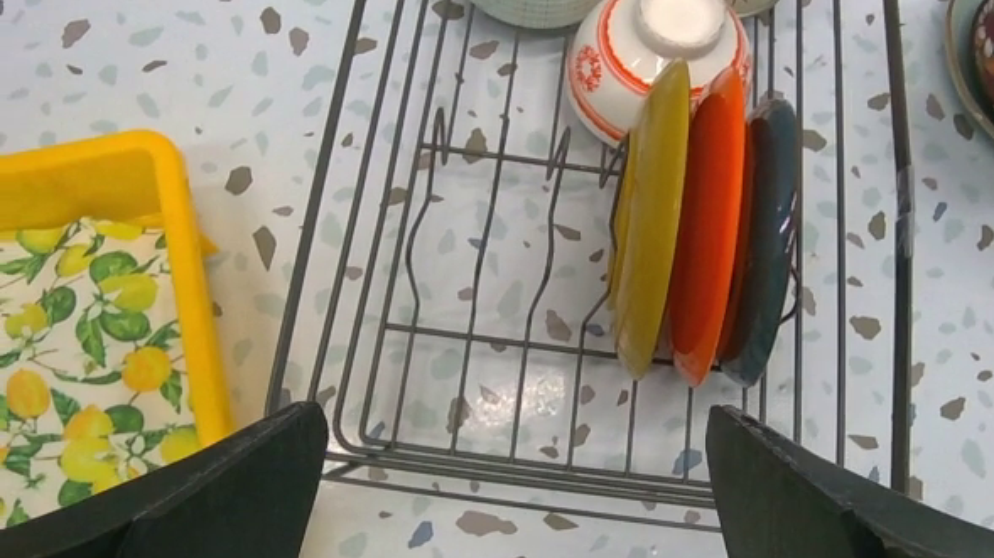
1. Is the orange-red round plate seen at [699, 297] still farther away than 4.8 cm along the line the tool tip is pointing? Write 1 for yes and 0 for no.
1
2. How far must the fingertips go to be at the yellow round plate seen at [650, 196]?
around 13.4 cm
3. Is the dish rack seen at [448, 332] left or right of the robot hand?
left
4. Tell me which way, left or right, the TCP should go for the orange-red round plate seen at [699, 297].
right
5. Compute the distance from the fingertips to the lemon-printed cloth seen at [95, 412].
around 27.6 cm
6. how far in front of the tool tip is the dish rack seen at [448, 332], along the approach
around 15.7 cm
